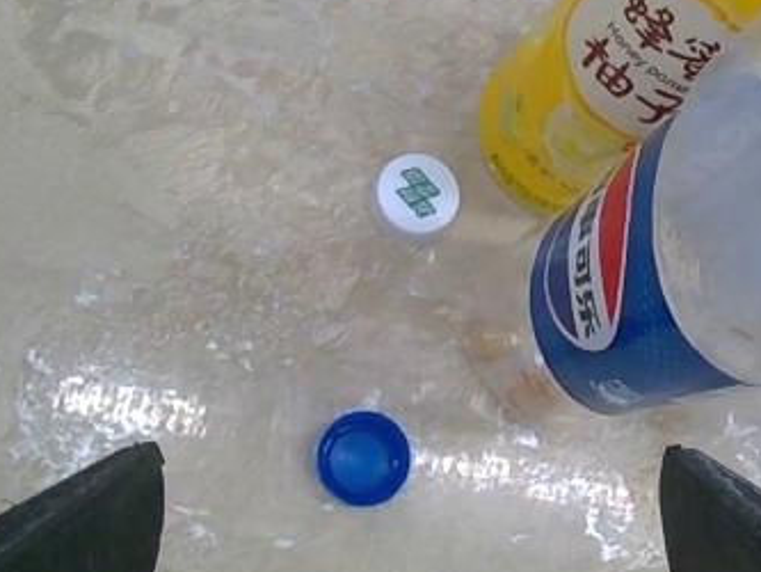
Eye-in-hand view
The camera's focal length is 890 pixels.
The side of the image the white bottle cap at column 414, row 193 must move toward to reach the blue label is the right.
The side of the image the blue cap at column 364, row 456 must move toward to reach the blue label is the right.
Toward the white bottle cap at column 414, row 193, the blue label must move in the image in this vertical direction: up.
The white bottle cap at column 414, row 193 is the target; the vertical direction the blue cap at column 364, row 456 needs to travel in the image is up.
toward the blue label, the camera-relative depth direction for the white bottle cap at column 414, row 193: closer
